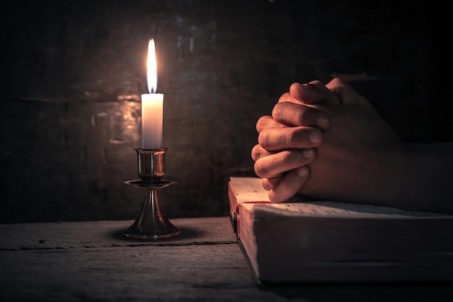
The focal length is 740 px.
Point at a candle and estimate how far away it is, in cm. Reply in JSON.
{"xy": [152, 104], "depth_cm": 59.9}
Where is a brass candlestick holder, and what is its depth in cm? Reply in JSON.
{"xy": [151, 203], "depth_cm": 60.3}
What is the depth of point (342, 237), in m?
0.477
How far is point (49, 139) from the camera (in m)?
0.697
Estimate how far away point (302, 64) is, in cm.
72.5
